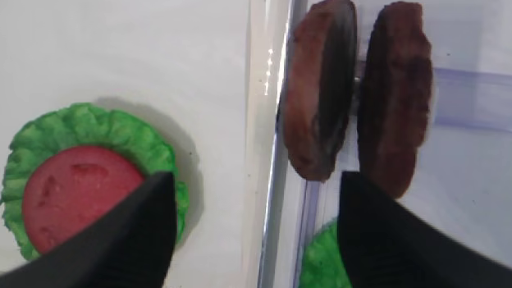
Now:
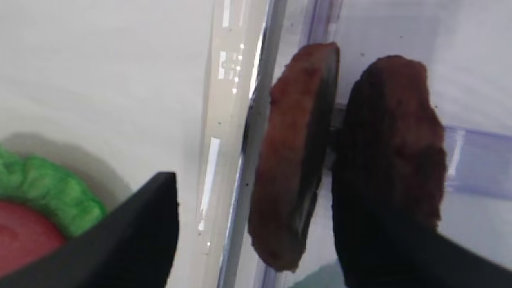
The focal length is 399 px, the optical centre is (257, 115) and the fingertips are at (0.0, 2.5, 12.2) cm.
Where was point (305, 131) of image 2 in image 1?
[321, 58]
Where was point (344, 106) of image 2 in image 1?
[364, 58]
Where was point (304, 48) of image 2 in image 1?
[322, 1]
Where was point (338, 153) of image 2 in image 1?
[361, 99]
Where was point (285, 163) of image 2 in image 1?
[307, 83]
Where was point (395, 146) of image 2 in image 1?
[391, 60]
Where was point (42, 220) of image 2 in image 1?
[125, 161]
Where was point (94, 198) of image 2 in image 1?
[164, 142]
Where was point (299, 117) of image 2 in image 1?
[315, 47]
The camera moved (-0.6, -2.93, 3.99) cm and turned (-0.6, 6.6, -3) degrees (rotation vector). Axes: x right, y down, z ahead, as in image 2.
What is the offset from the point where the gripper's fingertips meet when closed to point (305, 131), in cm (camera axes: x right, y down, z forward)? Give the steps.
In image 1: (321, 58)
Lens distortion: small
Corrected for the turn = (321, 58) rotated by (0.6, -6.6, 3) degrees = (278, 57)
Parallax in y = 57 - 131 = -74 px
Pixels from centre = 57 - 115 = -58 px
Depth = (focal length * move down - pixels from centre * move ahead) / parallax = (399 * (-2.93) - (-58) * 3.99) / (-74) = (-1169.07 - (-231.42)) / (-74) = -937.65 / (-74) = 12.7 cm
Right of the camera = (x - centre x) * depth / focal length = (305 - 257) * 12.7 / 399 = 1.5 cm
Down from the camera = (y - centre y) * depth / focal length = (131 - 115) * 12.7 / 399 = 0.5 cm
Offset = (right, down, depth) - fingertips = (1.5, 0.5, 12.7) - (0.0, 2.5, 12.2) = (1.5, -2.0, 0.5) cm
If I closed now, would that point be between the fingertips? maybe
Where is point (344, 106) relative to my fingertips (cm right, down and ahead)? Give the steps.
In image 1: (364, 58)
Lens distortion: small
Corrected for the turn = (364, 58) rotated by (0.6, -6.6, 3) degrees = (319, 60)
Parallax in y = 60 - 106 = -46 px
Pixels from centre = 60 - 115 = -55 px
Depth = (focal length * move down - pixels from centre * move ahead) / parallax = (399 * (-2.93) - (-55) * 3.99) / (-46) = (-1169.07 - (-219.45)) / (-46) = -949.62 / (-46) = 20.6 cm
Right of the camera = (x - centre x) * depth / focal length = (344 - 257) * 20.6 / 399 = 4.5 cm
Down from the camera = (y - centre y) * depth / focal length = (106 - 115) * 20.6 / 399 = -0.5 cm
Offset = (right, down, depth) - fingertips = (4.5, -0.5, 20.6) - (0.0, 2.5, 12.2) = (4.5, -3.0, 8.4) cm
If I closed now, would that point be between the fingertips? no
